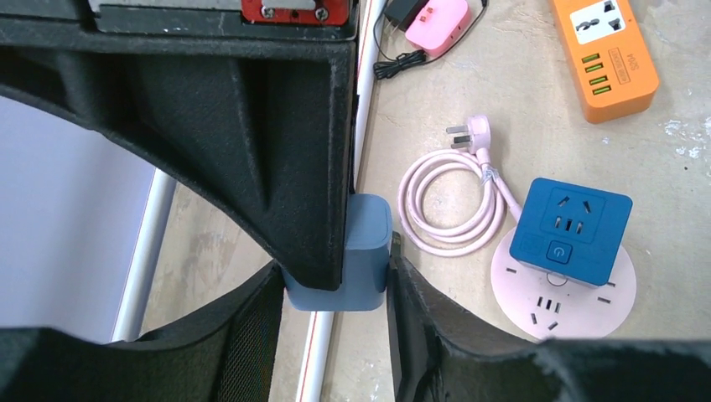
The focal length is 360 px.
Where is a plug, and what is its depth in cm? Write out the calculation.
Location: (571, 226)
Opposite edges: (556, 272), (583, 187)
Size in the image = sqrt((583 - 556)^2 + (272 - 187)^2) = 89 px
Real size: about 5.8 cm
Distance from the camera = focal length * real size / size in the image = 360 * 5.8 / 89 = 23.5 cm
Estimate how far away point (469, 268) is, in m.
0.34
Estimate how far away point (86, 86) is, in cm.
7.8
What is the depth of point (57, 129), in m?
0.50
